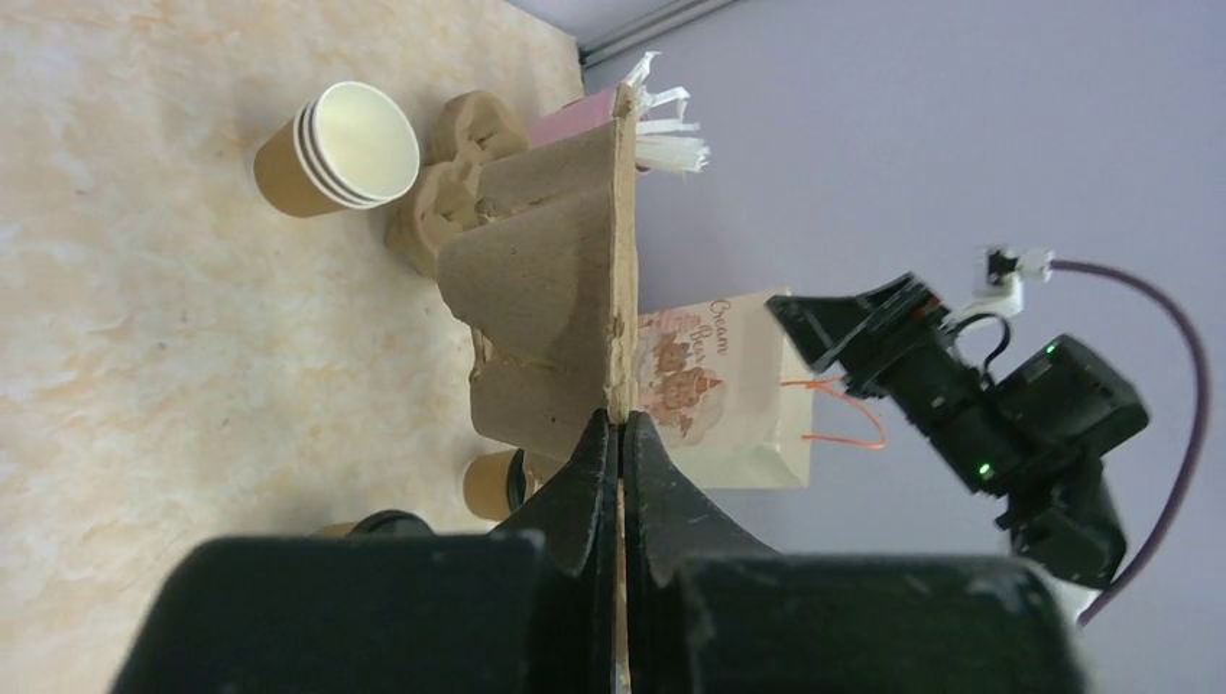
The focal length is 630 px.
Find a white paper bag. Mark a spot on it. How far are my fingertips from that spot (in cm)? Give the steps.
Where the fingertips would meet: at (623, 428), depth ≈ 14.9 cm
White paper bag: at (717, 354), depth ≈ 77.3 cm
Ahead = object depth - fingertip depth = 77.3 - 14.9 = 62.4 cm
Right of the fingertips ≈ 11.7 cm
Down from the fingertips ≈ -1.0 cm
Distance = √(ahead² + right² + down²) = √(62.4² + 11.7² + (-1.0)²) = 63.5 cm
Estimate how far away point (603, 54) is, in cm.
98.7
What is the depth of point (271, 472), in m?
0.49
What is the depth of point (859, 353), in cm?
47.3
